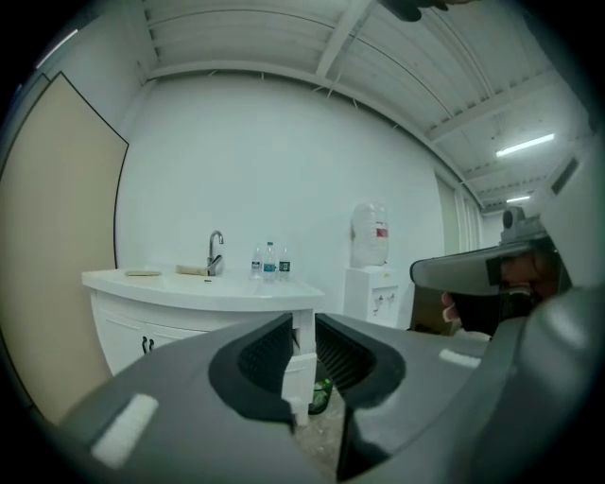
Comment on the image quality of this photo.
The photo has strong fisheye distortion with dark corners and looks slightly soft.
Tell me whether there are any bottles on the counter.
Yes, there are plastic bottles standing on the counter.
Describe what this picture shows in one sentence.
A wide fisheye view past a gripper's dark jaws shows a white room with a sink counter holding a faucet and plastic bottles, next to a water dispenser with a large bottle on top.
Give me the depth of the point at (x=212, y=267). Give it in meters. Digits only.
0.723
